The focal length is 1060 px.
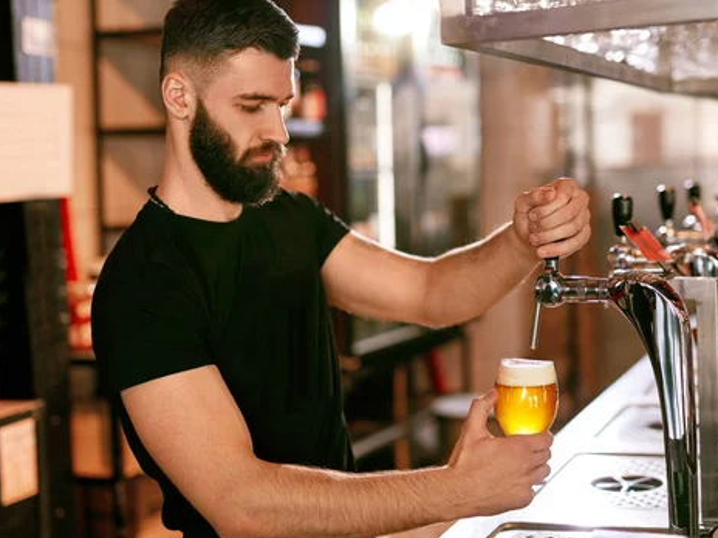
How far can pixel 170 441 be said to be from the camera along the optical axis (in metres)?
1.56

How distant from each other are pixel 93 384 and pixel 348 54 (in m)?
1.78

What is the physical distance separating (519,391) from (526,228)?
49 cm

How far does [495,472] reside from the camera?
1.42 m

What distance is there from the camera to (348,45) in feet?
15.2

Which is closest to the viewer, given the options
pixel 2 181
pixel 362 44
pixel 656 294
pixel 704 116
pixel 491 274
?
pixel 656 294

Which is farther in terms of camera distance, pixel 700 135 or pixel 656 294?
pixel 700 135

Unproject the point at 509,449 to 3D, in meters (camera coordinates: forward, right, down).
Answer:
(1.41, 0.20, 0.24)

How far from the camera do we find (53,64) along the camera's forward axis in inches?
130

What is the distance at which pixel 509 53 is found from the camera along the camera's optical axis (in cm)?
158

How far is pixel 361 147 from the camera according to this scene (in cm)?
524

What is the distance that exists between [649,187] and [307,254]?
5.03 m

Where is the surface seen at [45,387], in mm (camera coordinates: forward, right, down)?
(3250, -950, 359)

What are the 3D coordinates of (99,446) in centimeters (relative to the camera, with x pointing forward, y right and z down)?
(436, -106, 72)

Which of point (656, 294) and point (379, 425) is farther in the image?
point (379, 425)

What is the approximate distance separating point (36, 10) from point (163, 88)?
1.56m

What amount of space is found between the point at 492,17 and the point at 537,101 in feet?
17.7

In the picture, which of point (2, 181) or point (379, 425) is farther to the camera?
point (379, 425)

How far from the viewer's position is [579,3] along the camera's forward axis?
138cm

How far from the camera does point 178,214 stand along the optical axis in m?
1.88

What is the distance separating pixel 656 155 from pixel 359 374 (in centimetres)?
286

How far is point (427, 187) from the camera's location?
566cm

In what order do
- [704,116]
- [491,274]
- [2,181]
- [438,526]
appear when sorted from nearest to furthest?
[491,274] < [2,181] < [438,526] < [704,116]
